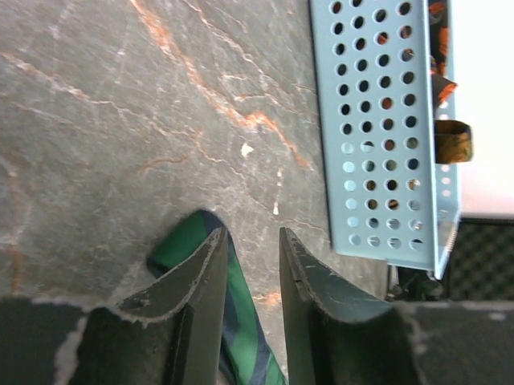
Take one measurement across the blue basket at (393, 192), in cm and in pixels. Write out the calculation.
Real size ≈ 8.1 cm
Opposite edges: (323, 143), (433, 134)
Size in the image = √((433 − 323)² + (143 − 134)²) = 110 px
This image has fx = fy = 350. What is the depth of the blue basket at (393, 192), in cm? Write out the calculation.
Depth = focal length × real size ÷ size in the image = 350 × 8.1 ÷ 110 = 25.8 cm
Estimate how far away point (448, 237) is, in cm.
31.5
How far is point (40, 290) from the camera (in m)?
0.109
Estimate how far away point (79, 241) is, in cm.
11.9
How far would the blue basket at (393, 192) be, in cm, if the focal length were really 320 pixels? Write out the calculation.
Depth = focal length × real size ÷ size in the image = 320 × 8.1 ÷ 110 = 23.6 cm
